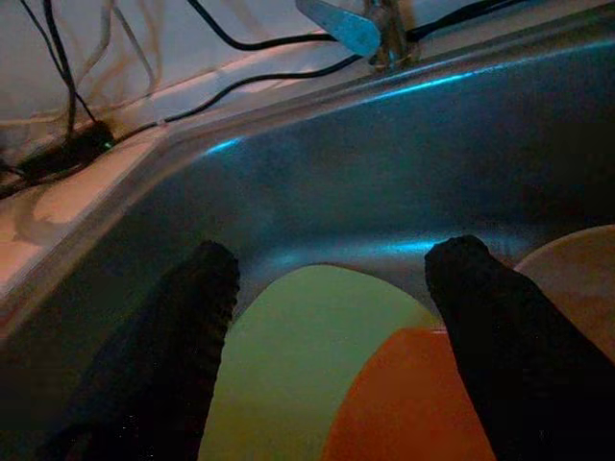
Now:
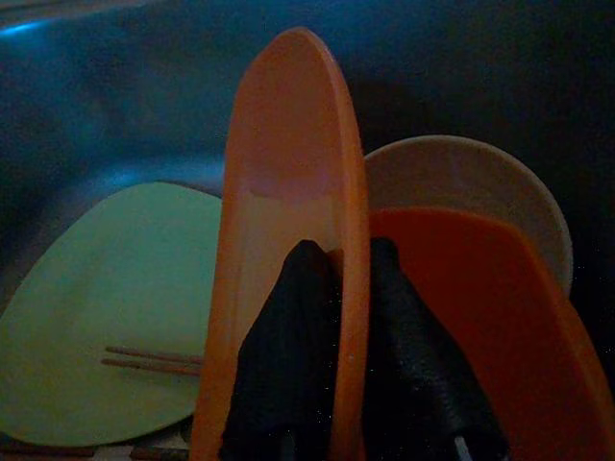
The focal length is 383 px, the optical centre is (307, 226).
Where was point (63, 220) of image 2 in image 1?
[241, 296]
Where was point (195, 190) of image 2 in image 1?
[353, 269]
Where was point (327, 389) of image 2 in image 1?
on the gripper
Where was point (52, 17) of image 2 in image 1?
[243, 135]
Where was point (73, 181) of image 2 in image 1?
[248, 262]
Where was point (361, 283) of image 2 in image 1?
moved
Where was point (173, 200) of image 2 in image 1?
[333, 279]
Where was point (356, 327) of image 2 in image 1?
moved
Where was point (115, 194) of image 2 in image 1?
[282, 273]
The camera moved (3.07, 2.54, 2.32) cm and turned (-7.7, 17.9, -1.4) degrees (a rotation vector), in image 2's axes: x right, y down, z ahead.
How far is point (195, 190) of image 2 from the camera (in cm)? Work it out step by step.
In image 1: (353, 269)
Lens distortion: small
Without the rotation = (353, 269) rotated by (7.7, -17.9, 1.4) degrees = (232, 217)
Disparity in x = 232 − 195 = 37 px
Pixels from centre = 232 − 307 = -75 px
Depth = (focal length × move right − pixels from centre × move ahead) / disparity = (383 × 3.07 − (-75) × 2.32) / 37 = (1175.81 − (-174)) / 37 = 1349.81 / 37 = 36.5 cm
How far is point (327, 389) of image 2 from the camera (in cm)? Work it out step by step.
In image 1: it moves with the camera, so can't triangulate
Depth ≈ 5.9 cm
